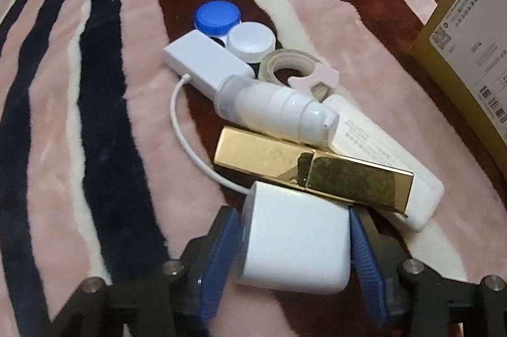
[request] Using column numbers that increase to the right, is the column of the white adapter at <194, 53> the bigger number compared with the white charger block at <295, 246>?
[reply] No.
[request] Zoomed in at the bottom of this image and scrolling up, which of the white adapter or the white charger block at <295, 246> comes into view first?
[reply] The white charger block.
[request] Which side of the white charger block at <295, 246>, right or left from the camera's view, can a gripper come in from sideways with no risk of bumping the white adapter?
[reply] Right.
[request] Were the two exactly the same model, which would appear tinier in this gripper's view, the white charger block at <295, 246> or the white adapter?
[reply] The white adapter.
